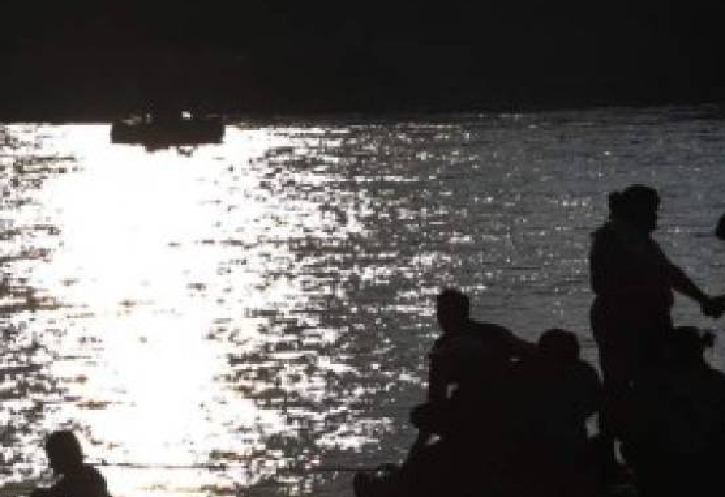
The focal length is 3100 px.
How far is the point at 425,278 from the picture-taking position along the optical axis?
43777 mm

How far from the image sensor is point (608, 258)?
54.9ft

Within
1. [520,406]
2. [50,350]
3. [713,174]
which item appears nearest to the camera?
[520,406]

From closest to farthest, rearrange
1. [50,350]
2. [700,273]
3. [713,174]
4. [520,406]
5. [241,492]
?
[520,406]
[241,492]
[50,350]
[700,273]
[713,174]

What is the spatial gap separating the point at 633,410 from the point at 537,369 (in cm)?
56

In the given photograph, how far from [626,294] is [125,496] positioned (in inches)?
201

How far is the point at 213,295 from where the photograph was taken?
42441 millimetres

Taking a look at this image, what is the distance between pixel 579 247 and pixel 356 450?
25.8 m

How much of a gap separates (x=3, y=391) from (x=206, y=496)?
831 centimetres

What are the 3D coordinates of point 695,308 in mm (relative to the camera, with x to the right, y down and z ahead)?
(3905, 703, 36261)

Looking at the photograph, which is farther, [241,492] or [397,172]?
[397,172]

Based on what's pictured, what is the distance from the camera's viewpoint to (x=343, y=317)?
36905mm

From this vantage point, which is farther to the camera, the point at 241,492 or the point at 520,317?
the point at 520,317

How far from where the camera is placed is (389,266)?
1847 inches

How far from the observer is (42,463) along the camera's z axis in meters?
22.8

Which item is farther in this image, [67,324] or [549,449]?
[67,324]

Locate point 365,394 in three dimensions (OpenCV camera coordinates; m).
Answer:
(0.03, 1.30, 27.56)

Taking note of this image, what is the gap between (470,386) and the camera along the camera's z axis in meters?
16.4

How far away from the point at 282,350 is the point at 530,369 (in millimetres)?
16261

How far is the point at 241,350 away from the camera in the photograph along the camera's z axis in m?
32.7

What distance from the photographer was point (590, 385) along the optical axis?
1639 centimetres

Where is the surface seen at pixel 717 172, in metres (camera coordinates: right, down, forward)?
(8.26, -1.76, 71.88)

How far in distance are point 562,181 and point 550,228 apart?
16.7 metres
